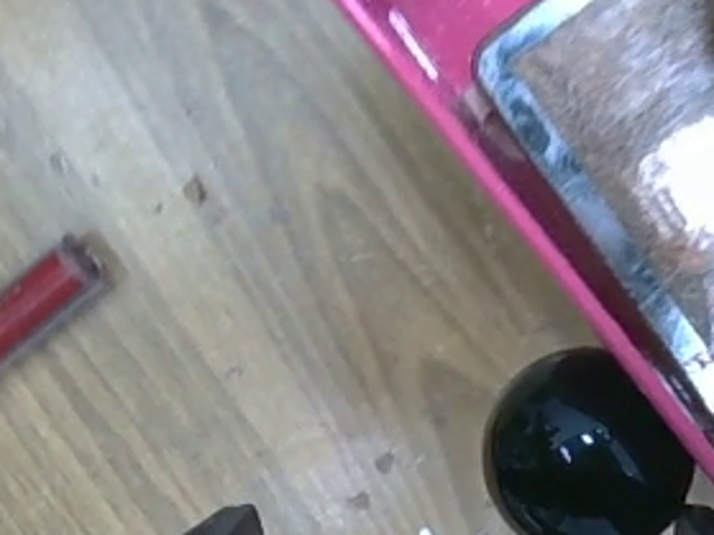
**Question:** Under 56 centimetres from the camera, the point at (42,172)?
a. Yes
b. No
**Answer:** a. Yes

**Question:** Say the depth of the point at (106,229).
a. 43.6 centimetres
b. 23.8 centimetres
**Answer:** b. 23.8 centimetres

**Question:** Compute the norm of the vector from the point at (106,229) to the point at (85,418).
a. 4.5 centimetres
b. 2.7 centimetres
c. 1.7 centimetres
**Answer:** a. 4.5 centimetres

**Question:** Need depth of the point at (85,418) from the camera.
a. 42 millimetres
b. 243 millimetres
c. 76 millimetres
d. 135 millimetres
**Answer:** b. 243 millimetres

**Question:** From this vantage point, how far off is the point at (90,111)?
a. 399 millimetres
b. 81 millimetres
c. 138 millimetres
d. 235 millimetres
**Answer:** d. 235 millimetres

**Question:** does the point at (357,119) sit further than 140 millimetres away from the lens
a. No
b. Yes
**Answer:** b. Yes

